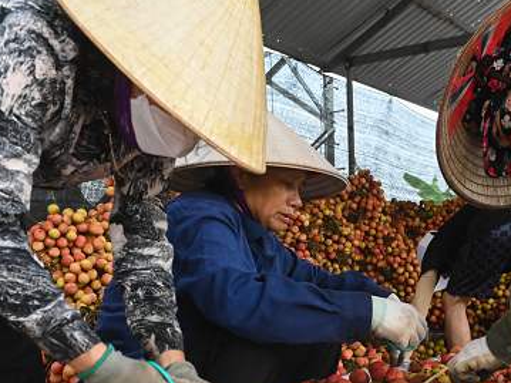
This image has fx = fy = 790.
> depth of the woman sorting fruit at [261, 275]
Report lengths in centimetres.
Its depth is about 180.6 centimetres.
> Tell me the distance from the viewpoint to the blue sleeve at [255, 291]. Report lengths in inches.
It's 67.4 inches away.
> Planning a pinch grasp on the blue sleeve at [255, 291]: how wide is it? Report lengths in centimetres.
19.6 centimetres, roughly.
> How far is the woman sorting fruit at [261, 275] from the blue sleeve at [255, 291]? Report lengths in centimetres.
Approximately 9.9 centimetres.
